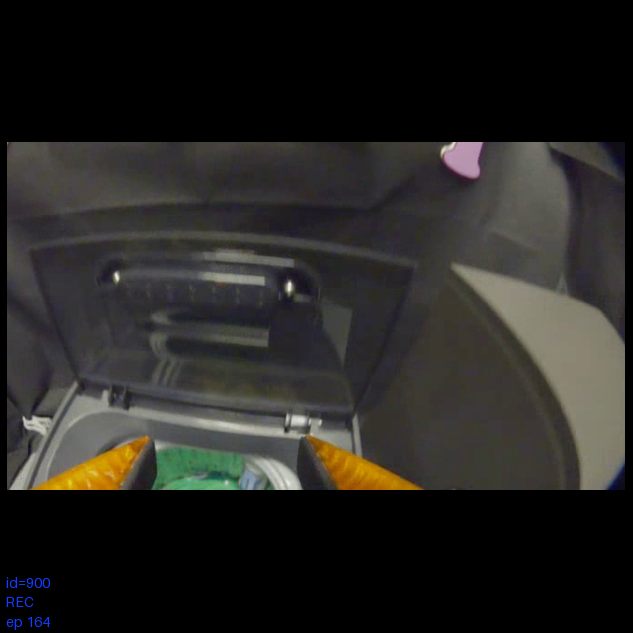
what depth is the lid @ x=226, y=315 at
Approximately 0.258 metres.
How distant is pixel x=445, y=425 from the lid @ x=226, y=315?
They're about 0.233 metres apart.
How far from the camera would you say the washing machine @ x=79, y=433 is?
It's 0.259 metres away.
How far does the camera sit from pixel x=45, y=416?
It's 0.754 metres away.
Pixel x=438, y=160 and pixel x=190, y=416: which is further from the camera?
I'd go with pixel x=438, y=160.
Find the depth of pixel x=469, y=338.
About 0.234 metres from the camera.
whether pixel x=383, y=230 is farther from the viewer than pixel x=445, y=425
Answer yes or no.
yes
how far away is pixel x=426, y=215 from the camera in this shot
0.600 metres or so.
